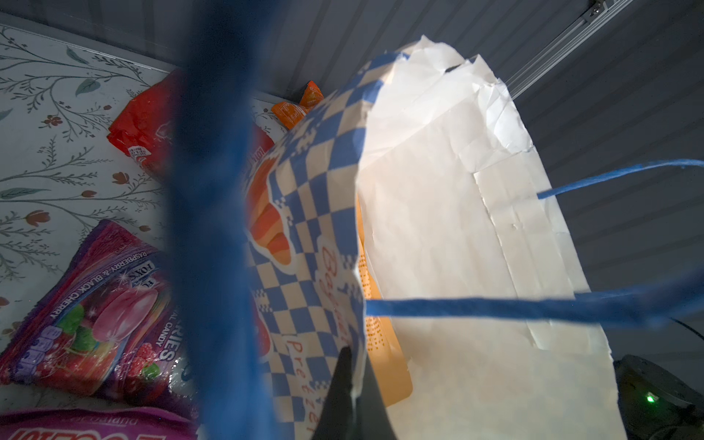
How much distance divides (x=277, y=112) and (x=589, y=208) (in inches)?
27.03

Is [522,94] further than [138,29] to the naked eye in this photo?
Yes

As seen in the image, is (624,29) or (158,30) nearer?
(158,30)

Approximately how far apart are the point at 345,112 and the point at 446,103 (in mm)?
139

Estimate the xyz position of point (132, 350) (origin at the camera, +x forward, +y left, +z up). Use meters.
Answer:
(0.220, 0.196, -0.108)

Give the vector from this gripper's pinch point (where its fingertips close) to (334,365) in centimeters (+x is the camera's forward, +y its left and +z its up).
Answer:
(0.8, 0.7, -0.5)

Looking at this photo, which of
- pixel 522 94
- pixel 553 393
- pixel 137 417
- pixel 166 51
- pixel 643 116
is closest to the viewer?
pixel 137 417

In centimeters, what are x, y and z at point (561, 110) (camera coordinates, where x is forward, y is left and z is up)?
(58.8, -50.0, 24.5)

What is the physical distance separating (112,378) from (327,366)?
0.759 ft

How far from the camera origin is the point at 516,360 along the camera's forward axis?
23.7 cm

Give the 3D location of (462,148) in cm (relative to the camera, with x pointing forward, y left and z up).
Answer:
(23.1, -10.3, 6.3)

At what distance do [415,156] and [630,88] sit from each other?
58.7 centimetres

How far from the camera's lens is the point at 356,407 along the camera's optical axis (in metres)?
0.066

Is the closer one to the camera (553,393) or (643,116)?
(553,393)

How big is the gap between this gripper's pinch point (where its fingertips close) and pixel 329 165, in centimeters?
7.0

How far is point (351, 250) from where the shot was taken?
8.3 cm

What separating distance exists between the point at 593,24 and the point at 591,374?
68.8 cm

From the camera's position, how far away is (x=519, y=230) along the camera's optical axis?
23.1 centimetres

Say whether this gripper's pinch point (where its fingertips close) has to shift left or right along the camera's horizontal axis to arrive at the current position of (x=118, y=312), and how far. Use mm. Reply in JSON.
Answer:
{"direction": "left", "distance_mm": 216}

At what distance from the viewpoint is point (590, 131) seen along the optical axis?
547mm

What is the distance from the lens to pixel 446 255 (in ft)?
0.901

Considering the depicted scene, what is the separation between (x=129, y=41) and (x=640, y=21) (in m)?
0.925

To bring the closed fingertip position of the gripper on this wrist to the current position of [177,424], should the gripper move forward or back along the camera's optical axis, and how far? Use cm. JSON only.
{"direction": "forward", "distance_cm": 10.5}

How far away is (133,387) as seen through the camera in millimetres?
216

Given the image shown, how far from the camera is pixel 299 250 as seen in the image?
0.110 metres

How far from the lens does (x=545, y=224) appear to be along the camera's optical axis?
0.222 m

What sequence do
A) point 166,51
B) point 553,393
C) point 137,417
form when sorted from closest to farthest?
1. point 137,417
2. point 553,393
3. point 166,51
